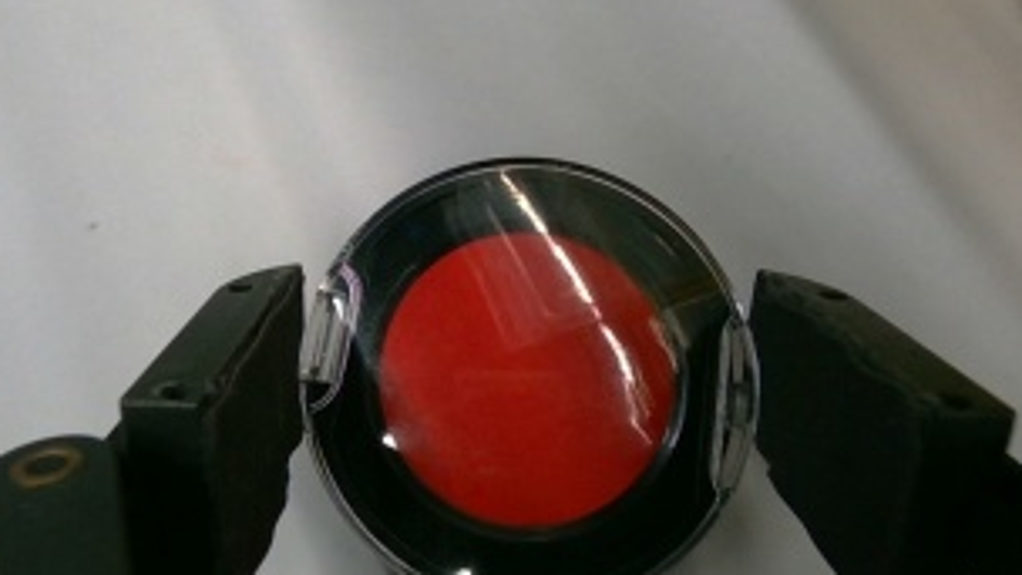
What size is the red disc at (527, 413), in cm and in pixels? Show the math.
Actual size ≈ 3.5 cm
Edges: (527, 233), (527, 526)
Size in the image = 526 - 233 = 293 px
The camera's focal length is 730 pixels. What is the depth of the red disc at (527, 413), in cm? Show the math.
Depth = focal length × actual size / size in the image = 730 × 3.5 / 293 = 8.7 cm
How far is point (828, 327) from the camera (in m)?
0.081
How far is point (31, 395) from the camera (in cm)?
12.1
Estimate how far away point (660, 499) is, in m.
0.084
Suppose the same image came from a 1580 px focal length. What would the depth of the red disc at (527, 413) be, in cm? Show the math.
Depth = focal length × actual size / size in the image = 1580 × 3.5 / 293 = 18.9 cm
